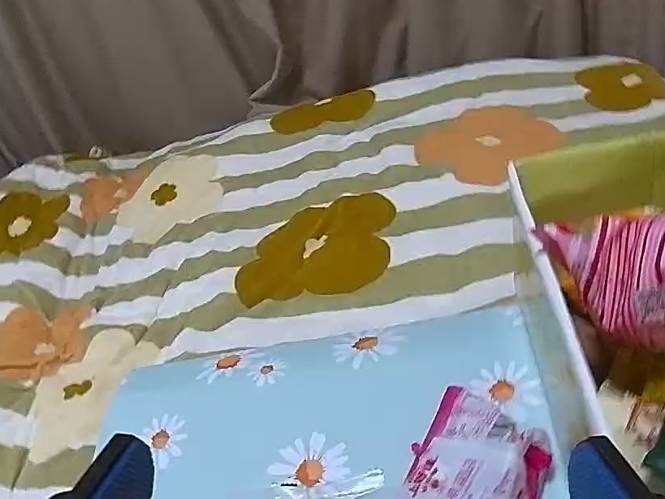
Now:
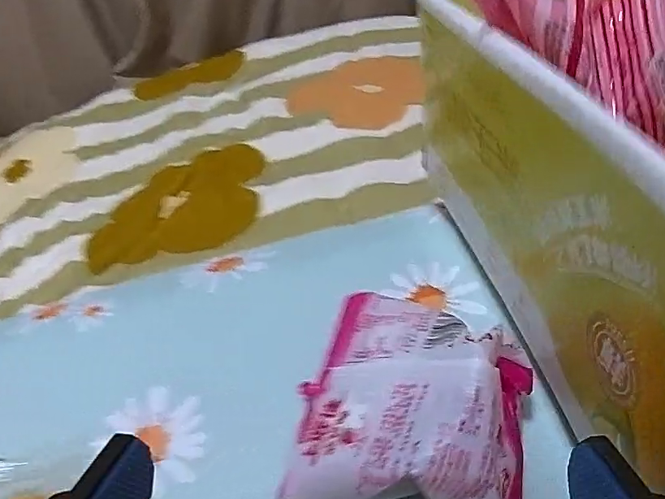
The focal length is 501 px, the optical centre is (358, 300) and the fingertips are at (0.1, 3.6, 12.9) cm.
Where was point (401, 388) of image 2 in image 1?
[468, 461]
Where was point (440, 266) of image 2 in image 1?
[515, 364]
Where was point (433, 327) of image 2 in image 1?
[494, 425]
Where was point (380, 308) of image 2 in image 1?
[466, 403]
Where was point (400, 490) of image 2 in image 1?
out of view
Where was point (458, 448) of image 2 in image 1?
out of view
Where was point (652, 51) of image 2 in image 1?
[637, 286]
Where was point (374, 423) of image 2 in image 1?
[451, 478]
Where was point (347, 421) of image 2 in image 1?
[436, 474]
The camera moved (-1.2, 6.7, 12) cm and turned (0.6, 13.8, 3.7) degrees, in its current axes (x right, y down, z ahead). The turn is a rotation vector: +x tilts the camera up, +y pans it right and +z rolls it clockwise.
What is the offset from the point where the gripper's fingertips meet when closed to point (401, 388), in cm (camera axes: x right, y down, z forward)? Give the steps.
Match in image 1: (468, 461)
Lens distortion: too large to triangulate
Estimated depth ≈ 17.2 cm
Right of the camera = (x − centre x) × depth / focal length = (401 − 358) × 17.2 / 501 = 1.5 cm
Down from the camera = (y − centre y) × depth / focal length = (388 − 300) × 17.2 / 501 = 3.0 cm
From the fingertips = (right, down, depth) − fingertips = (1.5, 3.0, 17.2) − (0.1, 3.6, 12.9) = (1.4, -0.6, 4.3) cm
Would the fingertips close on that exact spot? no
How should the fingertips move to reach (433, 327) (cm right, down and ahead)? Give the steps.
Match in image 1: (494, 425)
Lens distortion: too large to triangulate
Estimated depth ≈ 18.8 cm
Right of the camera = (x − centre x) × depth / focal length = (433 − 358) × 18.8 / 501 = 2.8 cm
Down from the camera = (y − centre y) × depth / focal length = (327 − 300) × 18.8 / 501 = 1.0 cm
From the fingertips = (right, down, depth) − fingertips = (2.8, 1.0, 18.8) − (0.1, 3.6, 12.9) = (2.7, -2.6, 5.9) cm
Would the fingertips close on that exact spot? no
